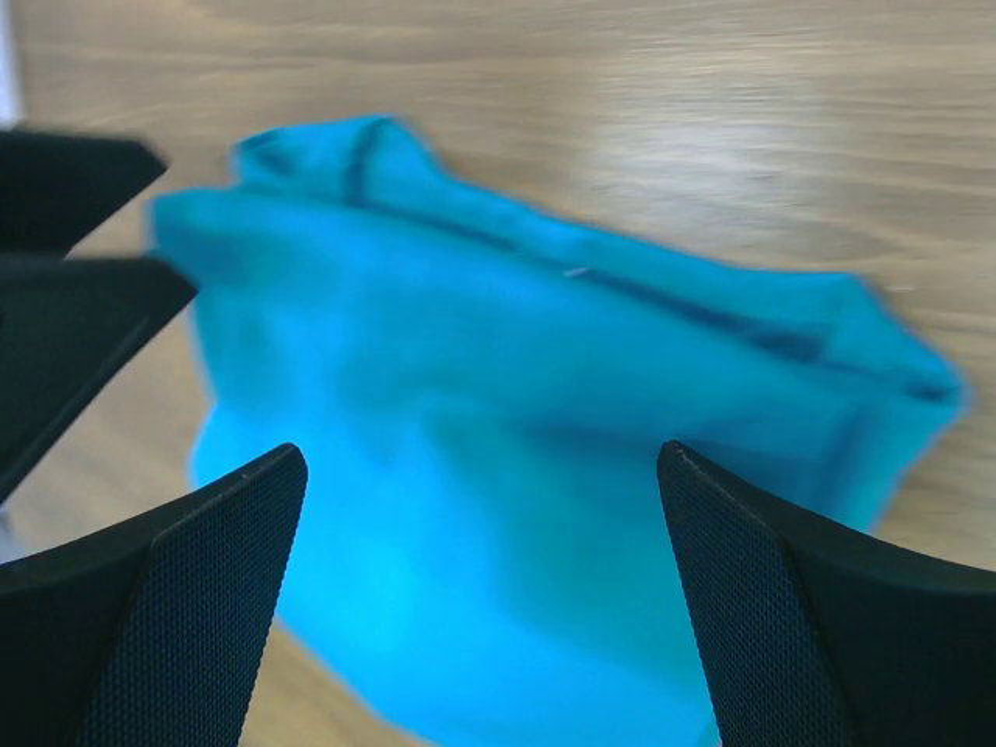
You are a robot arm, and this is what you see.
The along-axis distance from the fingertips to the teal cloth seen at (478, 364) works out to 5 cm.
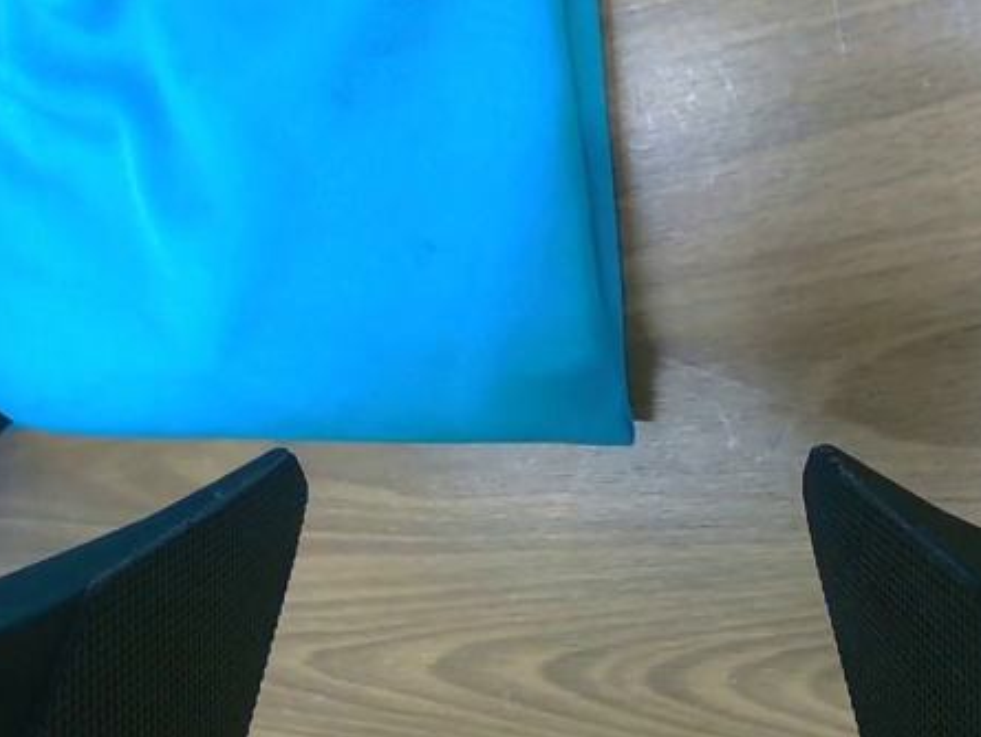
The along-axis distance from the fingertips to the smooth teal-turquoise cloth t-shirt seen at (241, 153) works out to 8 cm.
